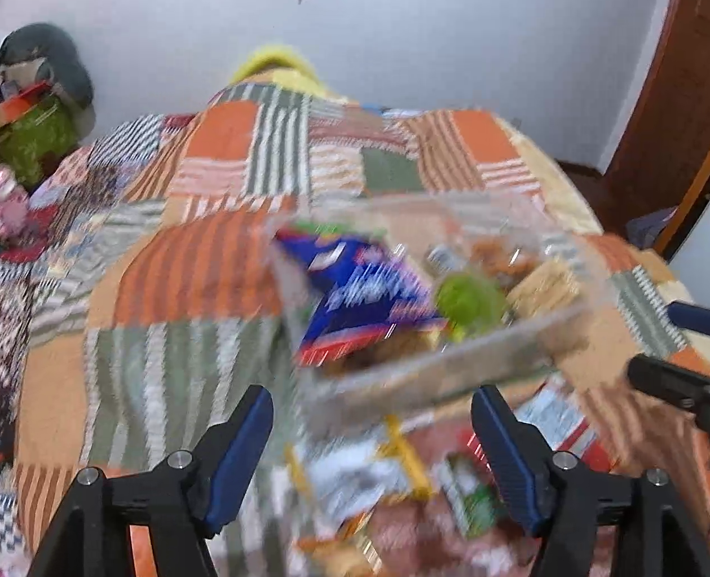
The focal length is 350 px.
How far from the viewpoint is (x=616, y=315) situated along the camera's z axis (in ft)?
0.96

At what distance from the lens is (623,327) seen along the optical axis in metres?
0.28

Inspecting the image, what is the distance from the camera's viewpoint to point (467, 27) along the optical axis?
3.955 feet

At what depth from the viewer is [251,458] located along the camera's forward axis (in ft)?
0.30

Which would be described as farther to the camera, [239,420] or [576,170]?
[576,170]

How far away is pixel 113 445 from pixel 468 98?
1.86 m

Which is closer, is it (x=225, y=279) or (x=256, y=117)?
(x=225, y=279)

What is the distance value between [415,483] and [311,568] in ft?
0.29

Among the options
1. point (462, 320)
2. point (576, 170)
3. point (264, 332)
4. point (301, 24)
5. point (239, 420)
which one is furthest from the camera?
point (576, 170)

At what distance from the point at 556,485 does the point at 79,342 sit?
348 mm

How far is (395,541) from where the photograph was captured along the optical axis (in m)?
0.17

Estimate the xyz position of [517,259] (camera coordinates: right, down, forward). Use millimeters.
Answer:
(142, -26, 279)

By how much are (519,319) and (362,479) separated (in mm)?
155

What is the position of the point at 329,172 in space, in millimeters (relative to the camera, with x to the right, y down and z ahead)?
(-42, -182, 521)

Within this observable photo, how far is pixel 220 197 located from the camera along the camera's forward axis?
48.4 centimetres

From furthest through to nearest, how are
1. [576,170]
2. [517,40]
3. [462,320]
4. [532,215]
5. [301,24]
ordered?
[576,170], [517,40], [301,24], [532,215], [462,320]

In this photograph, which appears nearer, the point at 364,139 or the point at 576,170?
the point at 364,139

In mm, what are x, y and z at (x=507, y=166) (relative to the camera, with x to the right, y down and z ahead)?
(291, -239, 595)

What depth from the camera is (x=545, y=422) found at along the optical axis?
0.18 meters

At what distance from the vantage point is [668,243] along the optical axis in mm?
950

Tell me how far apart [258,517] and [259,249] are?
0.23 m

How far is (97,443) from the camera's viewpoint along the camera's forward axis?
19.8cm

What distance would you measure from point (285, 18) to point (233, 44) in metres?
0.24
